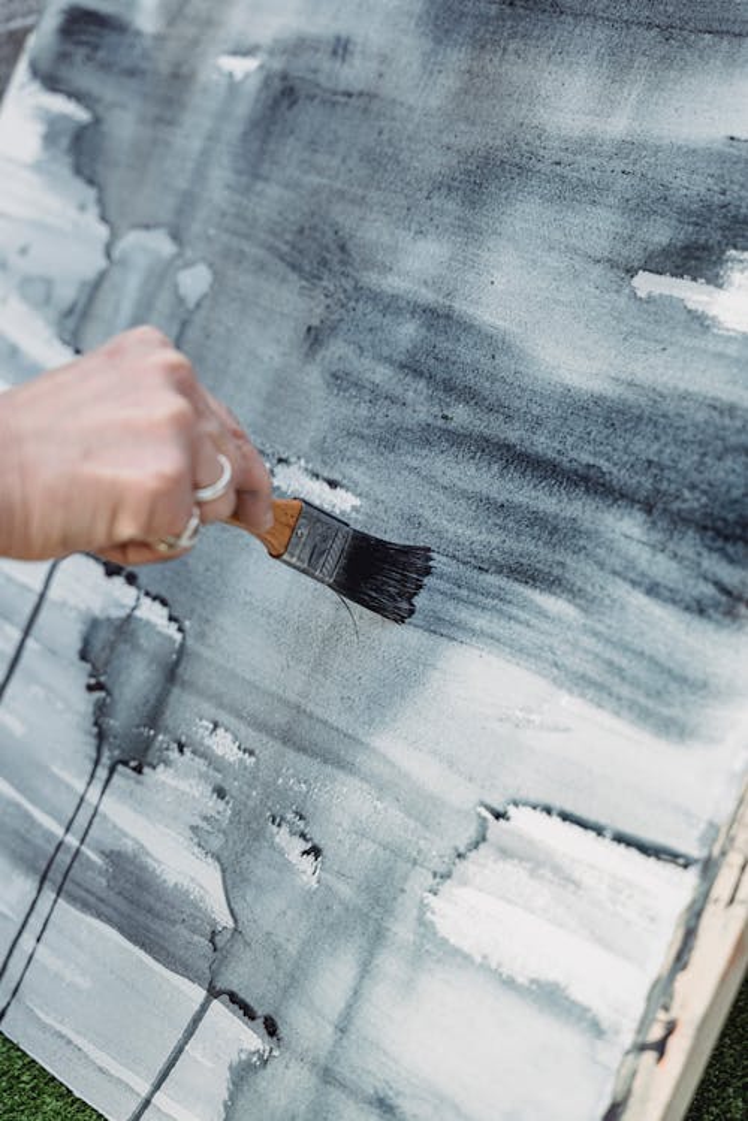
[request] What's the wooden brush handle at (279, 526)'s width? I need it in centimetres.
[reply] 2.8 centimetres
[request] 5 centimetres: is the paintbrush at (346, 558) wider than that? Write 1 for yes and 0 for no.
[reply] 0
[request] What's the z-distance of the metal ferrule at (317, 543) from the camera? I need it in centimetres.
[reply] 92.6 centimetres
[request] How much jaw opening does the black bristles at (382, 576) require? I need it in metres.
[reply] 0.036 metres
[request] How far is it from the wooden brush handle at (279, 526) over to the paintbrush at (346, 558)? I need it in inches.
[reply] 1.7 inches
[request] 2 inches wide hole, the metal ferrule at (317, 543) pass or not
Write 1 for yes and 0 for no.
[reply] 1
